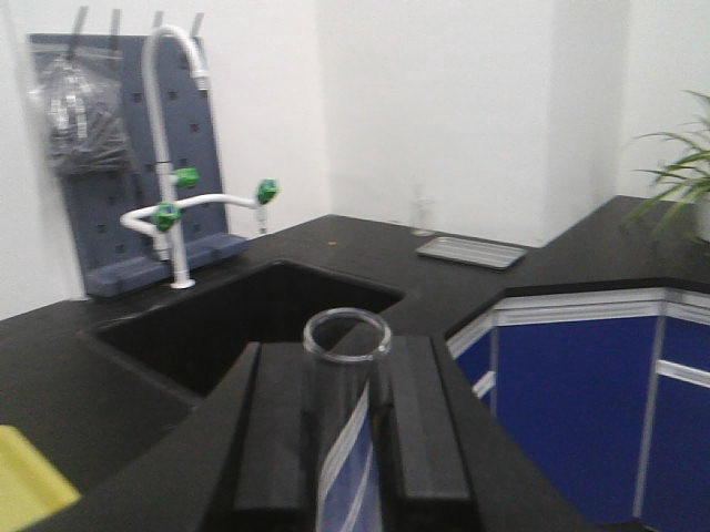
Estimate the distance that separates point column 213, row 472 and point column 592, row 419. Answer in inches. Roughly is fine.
approx. 56 in

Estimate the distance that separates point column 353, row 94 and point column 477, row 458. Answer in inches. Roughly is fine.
approx. 64 in

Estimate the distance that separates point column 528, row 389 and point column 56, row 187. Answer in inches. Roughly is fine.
approx. 44 in

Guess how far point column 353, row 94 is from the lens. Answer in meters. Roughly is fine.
approx. 1.63 m

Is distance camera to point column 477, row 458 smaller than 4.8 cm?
no

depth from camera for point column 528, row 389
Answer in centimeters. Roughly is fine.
approx. 126 cm

